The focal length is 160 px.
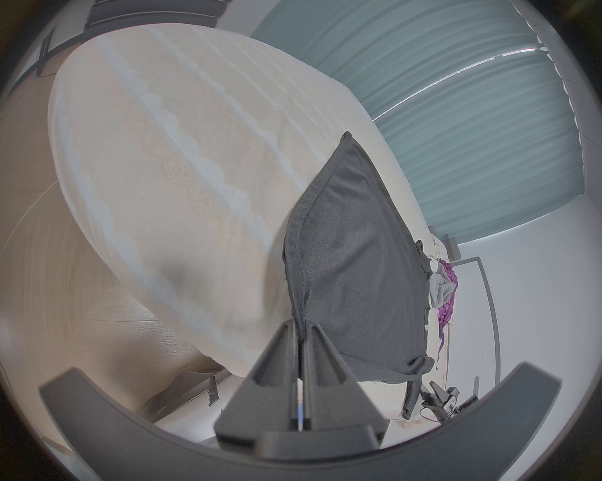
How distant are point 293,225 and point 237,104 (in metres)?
0.15

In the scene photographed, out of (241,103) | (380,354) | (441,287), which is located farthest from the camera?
(441,287)

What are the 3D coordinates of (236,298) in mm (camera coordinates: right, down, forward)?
(-42, 38, 99)

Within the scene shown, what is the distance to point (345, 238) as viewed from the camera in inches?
7.41

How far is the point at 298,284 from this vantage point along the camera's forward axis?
11.0 cm

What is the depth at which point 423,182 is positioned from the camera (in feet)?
4.42

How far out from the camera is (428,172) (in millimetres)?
1263

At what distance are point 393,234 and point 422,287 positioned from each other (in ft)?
0.86

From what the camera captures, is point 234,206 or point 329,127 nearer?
point 234,206

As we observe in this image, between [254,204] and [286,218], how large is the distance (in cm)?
3.1

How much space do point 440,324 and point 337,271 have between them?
40.25 inches

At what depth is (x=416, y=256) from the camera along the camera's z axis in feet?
1.42

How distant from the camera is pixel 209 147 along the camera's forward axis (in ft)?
0.35

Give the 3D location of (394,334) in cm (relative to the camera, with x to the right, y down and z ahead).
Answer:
(15.7, 15.7, 22.4)

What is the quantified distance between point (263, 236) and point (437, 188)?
1.93 m

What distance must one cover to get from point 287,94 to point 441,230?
2.18 metres

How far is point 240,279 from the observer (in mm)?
103

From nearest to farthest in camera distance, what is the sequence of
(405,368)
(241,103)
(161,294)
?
1. (161,294)
2. (241,103)
3. (405,368)

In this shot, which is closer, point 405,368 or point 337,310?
point 337,310

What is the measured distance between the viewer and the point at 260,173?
0.439 ft

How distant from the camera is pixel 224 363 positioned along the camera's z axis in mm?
94

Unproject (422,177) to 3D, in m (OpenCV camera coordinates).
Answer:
(1.219, -0.633, 1.329)

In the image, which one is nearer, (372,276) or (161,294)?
(161,294)
